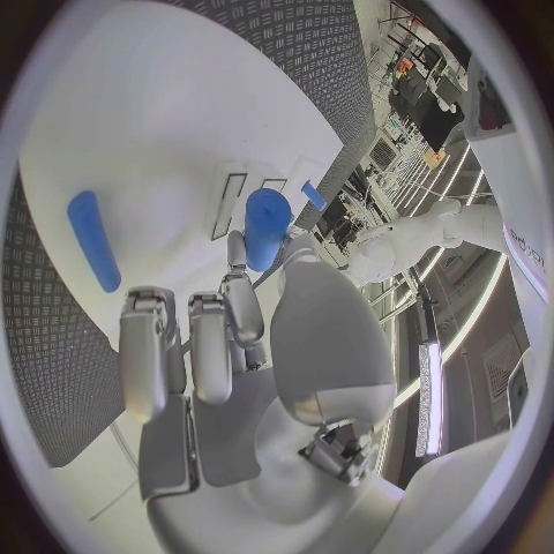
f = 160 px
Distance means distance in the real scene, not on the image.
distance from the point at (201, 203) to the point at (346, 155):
36.6 centimeters
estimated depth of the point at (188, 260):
14.2 centimeters
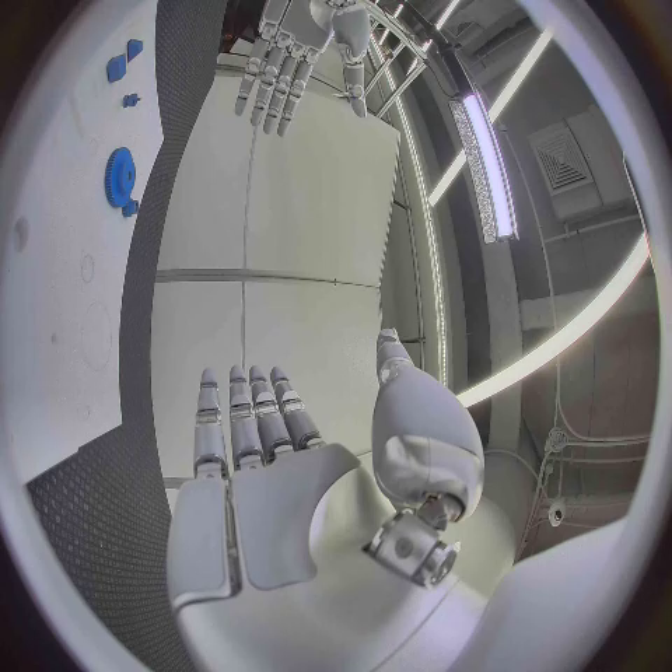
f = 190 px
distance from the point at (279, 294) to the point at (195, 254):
51.2 centimeters
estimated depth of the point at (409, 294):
225.8 centimeters
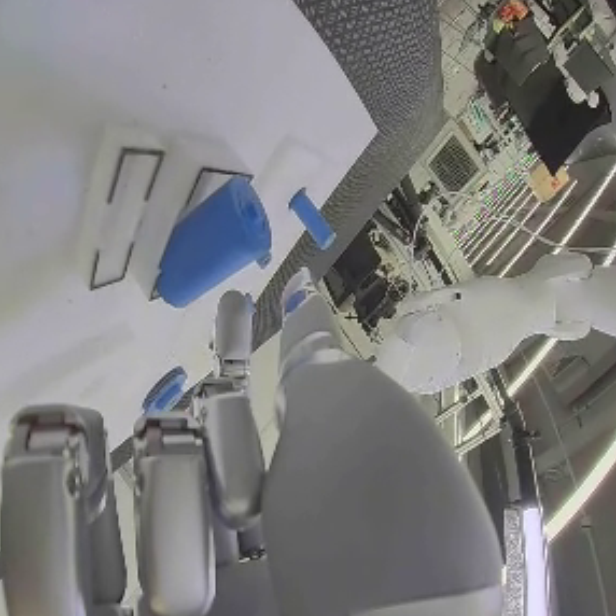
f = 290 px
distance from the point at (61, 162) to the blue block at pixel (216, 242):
6.9 centimeters
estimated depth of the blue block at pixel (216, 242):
12.6 centimeters
